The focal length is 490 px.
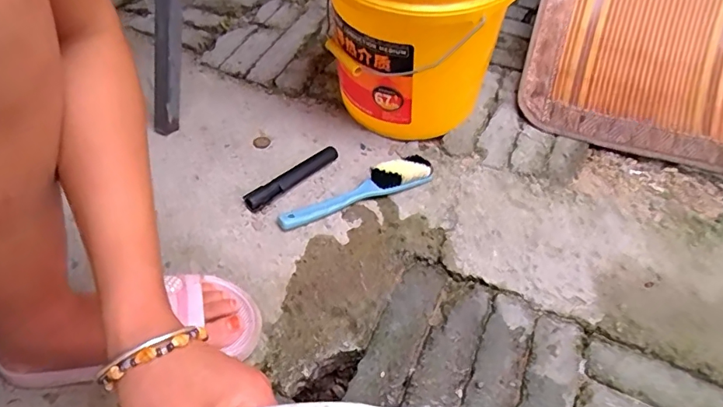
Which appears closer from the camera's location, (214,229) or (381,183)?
(214,229)

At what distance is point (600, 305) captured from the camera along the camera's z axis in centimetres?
57.0

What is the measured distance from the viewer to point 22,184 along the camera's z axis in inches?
11.28

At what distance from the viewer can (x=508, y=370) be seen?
517 millimetres

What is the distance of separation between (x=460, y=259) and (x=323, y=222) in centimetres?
17.8

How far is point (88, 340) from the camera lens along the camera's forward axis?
42.5 centimetres

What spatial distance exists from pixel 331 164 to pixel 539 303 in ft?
1.09

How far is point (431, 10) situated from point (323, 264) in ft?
1.07

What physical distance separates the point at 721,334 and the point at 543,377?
0.22 metres

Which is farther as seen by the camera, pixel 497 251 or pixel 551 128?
pixel 551 128

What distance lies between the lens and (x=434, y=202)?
66.9cm

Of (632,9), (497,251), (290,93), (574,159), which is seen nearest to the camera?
(497,251)

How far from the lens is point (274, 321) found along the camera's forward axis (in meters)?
0.52

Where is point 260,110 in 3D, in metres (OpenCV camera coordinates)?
(-0.166, -0.153, 0.792)

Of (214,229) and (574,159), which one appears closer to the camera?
(214,229)

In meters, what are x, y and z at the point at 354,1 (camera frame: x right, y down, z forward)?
(-0.008, -0.246, 0.588)

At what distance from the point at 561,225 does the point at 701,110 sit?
0.35m

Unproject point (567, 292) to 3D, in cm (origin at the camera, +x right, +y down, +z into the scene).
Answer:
(24.3, 10.4, 57.9)

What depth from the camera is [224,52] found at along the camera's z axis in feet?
2.89

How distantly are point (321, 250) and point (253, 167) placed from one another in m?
0.18

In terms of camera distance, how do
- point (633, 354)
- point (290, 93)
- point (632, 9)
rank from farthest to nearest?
point (632, 9), point (290, 93), point (633, 354)

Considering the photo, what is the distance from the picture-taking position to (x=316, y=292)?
55.1 centimetres

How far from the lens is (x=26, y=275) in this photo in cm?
34.5
